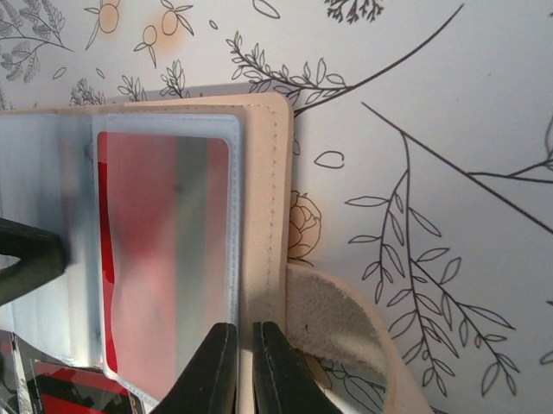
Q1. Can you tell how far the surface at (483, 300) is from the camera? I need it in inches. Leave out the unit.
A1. 2.8

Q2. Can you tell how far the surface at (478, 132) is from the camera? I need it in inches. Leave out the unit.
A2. 2.7

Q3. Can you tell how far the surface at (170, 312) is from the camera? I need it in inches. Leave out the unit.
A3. 4.3

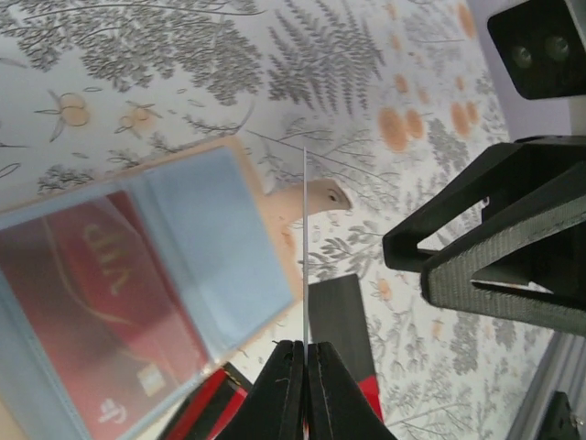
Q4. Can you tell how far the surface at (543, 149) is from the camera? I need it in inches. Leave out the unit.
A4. 6.3

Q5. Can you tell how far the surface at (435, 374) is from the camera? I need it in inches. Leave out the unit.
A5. 12.6

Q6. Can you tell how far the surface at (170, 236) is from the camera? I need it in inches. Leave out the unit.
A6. 7.2

